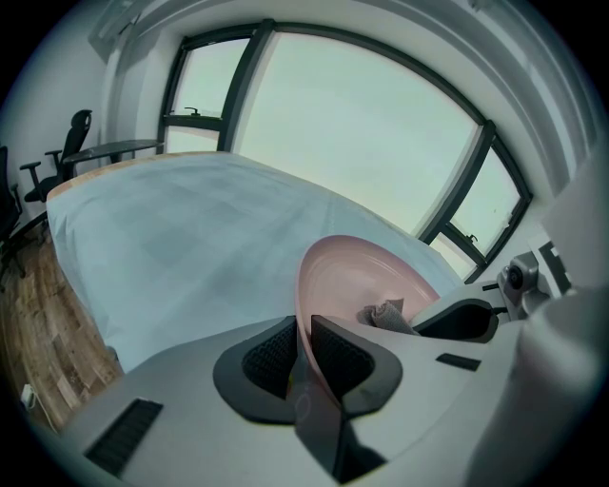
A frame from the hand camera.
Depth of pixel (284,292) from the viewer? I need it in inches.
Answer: The z-distance from the camera to pixel (284,292) is 5.2 inches.
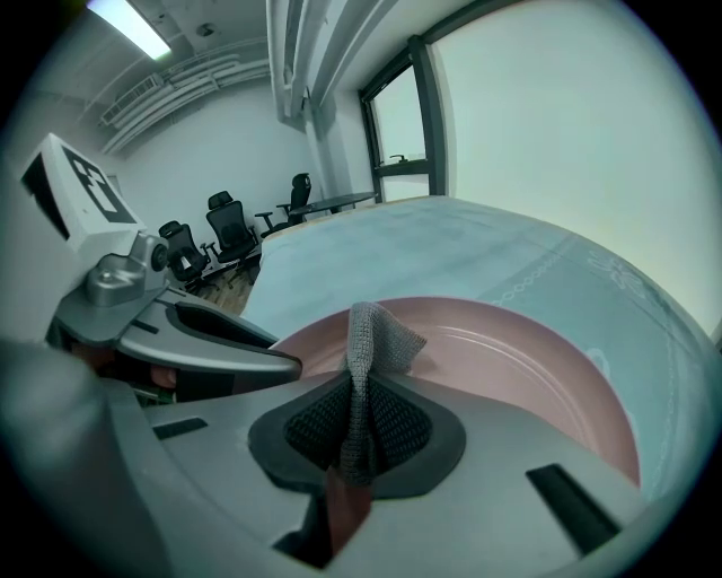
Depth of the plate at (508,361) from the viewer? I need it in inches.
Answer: The z-distance from the camera to the plate at (508,361) is 3.9 inches.
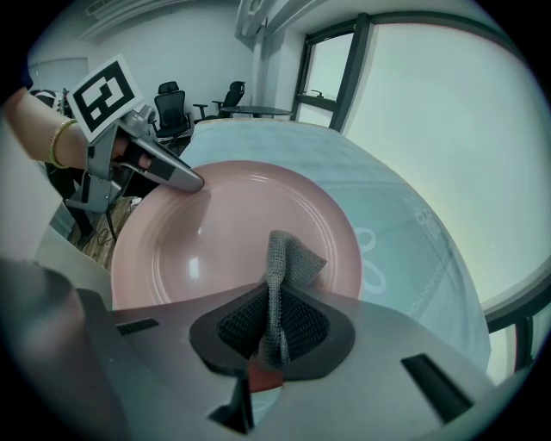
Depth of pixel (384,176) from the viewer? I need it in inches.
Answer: The z-distance from the camera to pixel (384,176) is 13.8 inches.
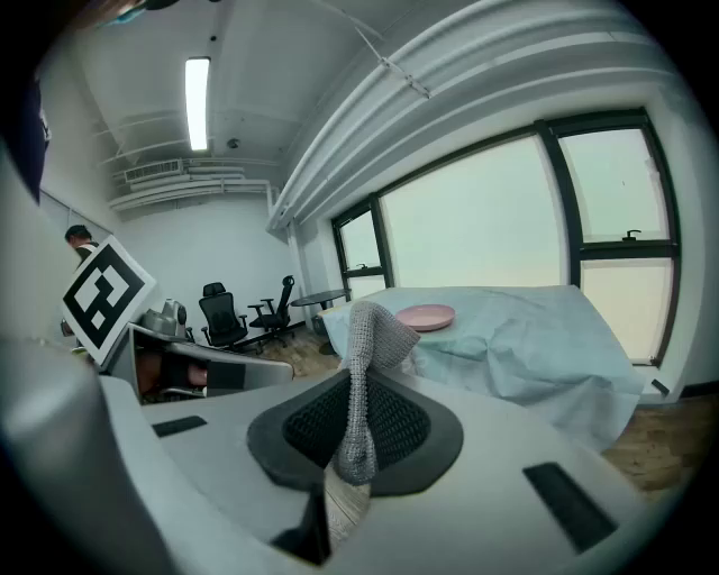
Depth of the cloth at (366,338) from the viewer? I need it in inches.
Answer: The z-distance from the camera to the cloth at (366,338) is 4.2 inches.
